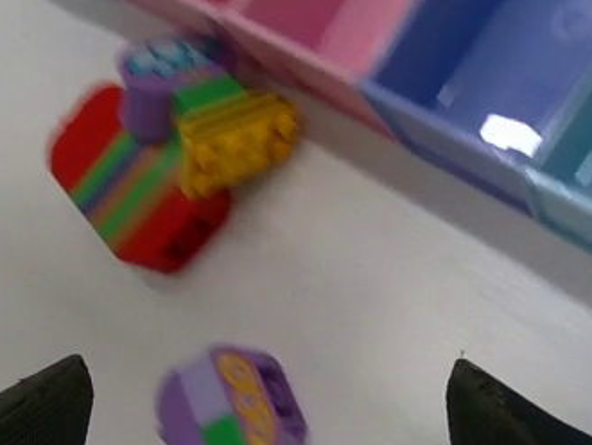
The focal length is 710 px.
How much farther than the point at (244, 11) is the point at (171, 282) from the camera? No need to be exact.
62 mm
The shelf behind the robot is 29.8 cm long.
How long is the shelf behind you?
The shelf behind me is 29.8 cm long.
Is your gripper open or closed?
My gripper is open, with its two fingers apart.
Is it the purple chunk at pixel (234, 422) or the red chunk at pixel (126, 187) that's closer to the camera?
the purple chunk
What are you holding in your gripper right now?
I'm not holding anything.
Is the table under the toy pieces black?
No, it's white or pale grey.
